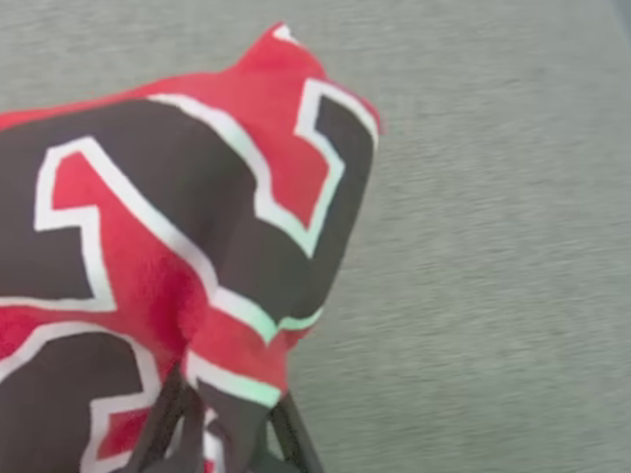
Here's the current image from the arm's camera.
Input: Please tell me whether the surface at [595, 273] or the surface at [585, 69] is farther from the camera.
Output: The surface at [585, 69]
Input: Pick the farther one: the surface at [462, 358] or the surface at [417, 21].
Output: The surface at [417, 21]
Input: In three-dimensional space, how far apart are the surface at [585, 69] and the surface at [595, 273]? In millimeters, please.
Output: 86 mm
Input: So how far is the surface at [572, 300] from the surface at [417, 21]? In millimeters, please.
Output: 119 mm
Input: What's the distance to the surface at [572, 300] from the camera position? In millimeters, please.
Output: 215 mm
Input: I need to know which of the surface at [598, 28] and the surface at [441, 167] is farther from the camera.
Output: The surface at [598, 28]
Input: For the log: distance between the surface at [441, 167] and the surface at [462, 358]? In millimeters, please.
Output: 67 mm
